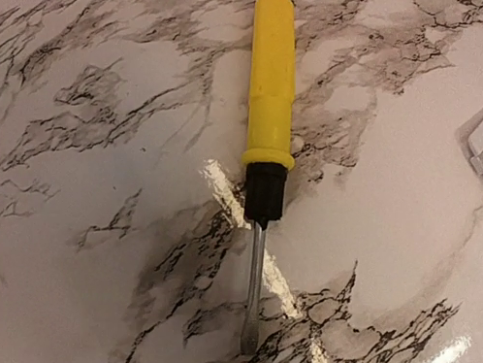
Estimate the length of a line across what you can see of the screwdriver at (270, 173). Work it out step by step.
Real size ≈ 1.4 cm
Edges: (246, 173), (286, 173)
Size in pixels = 286 - 246 = 40 px
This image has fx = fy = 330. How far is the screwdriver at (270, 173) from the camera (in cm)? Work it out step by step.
Depth = focal length * real size / size in pixels = 330 * 1.4 / 40 = 11.5 cm
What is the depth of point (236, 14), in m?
0.130
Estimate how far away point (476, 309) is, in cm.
11.5
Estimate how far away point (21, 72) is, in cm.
13.5
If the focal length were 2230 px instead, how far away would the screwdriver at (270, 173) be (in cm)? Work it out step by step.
Depth = focal length * real size / size in pixels = 2230 * 1.4 / 40 = 78.0 cm
